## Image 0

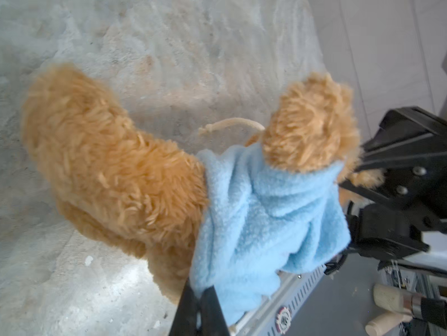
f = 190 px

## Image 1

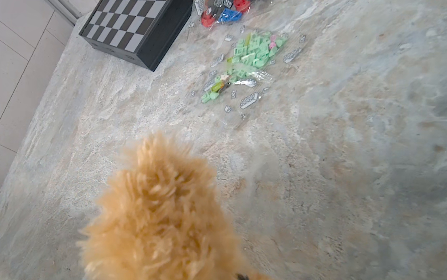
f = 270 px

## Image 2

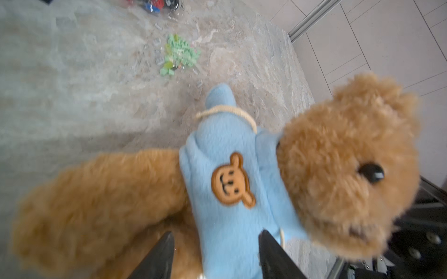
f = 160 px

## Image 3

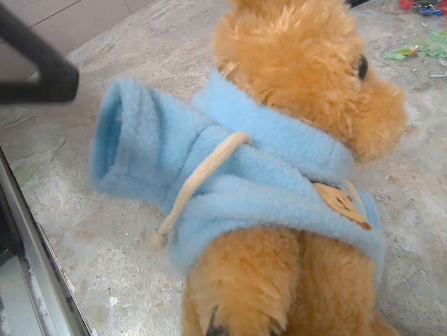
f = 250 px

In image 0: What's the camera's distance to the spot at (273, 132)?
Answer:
The spot at (273, 132) has a depth from the camera of 3.5 inches.
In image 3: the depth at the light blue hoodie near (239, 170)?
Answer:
The light blue hoodie near (239, 170) appears at a camera distance of 4.0 inches.
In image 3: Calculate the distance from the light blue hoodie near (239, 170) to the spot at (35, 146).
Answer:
Straight-line distance, the light blue hoodie near (239, 170) to the spot at (35, 146): 14.7 inches.
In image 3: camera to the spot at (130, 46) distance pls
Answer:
The z-distance from the camera to the spot at (130, 46) is 18.3 inches.
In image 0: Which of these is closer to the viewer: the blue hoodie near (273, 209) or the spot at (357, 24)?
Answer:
Comparing the blue hoodie near (273, 209) with the spot at (357, 24), the nearer to the camera is the blue hoodie near (273, 209).
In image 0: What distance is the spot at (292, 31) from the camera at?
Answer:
The photo places the spot at (292, 31) at a depth of 20.1 inches.
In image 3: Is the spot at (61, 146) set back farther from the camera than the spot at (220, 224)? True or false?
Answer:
True
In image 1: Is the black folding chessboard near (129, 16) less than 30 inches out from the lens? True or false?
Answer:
True
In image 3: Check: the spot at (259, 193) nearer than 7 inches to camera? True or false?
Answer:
True
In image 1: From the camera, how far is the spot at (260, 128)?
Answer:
The scene depth at the spot at (260, 128) is 10.9 inches.
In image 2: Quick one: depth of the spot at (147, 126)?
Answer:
The range from the camera to the spot at (147, 126) is 7.6 inches.
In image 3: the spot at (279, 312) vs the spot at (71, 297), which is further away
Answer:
Seen from the camera, of the spot at (279, 312) and the spot at (71, 297) the further one is the spot at (71, 297).
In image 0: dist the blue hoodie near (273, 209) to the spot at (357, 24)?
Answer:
From the blue hoodie near (273, 209) to the spot at (357, 24) it is 28.2 inches.
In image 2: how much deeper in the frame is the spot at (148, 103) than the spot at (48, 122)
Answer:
Subtracting the depth of the spot at (48, 122) from that of the spot at (148, 103) gives 2.7 inches.
